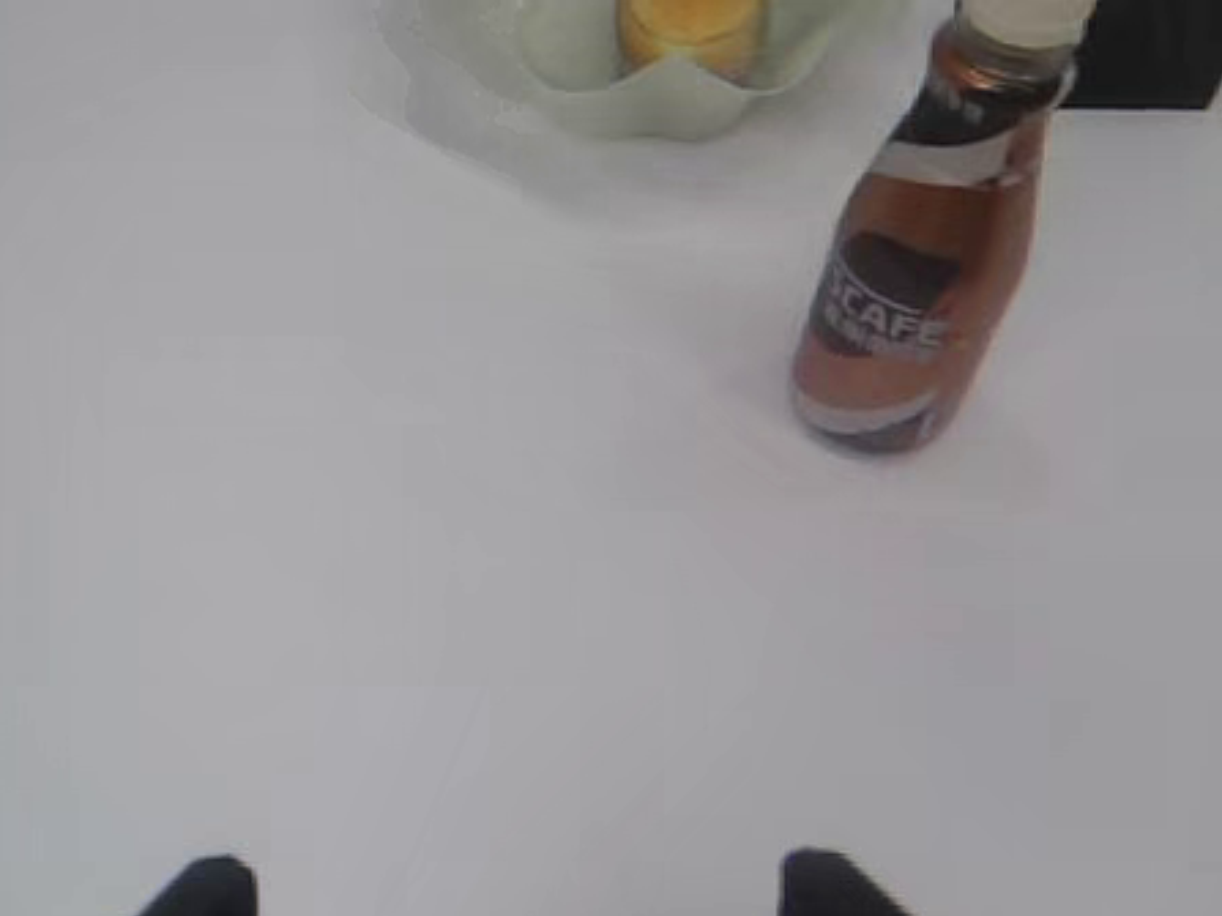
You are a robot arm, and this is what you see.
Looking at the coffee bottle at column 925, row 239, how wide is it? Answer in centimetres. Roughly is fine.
5 centimetres
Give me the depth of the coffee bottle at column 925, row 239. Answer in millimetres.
375 millimetres
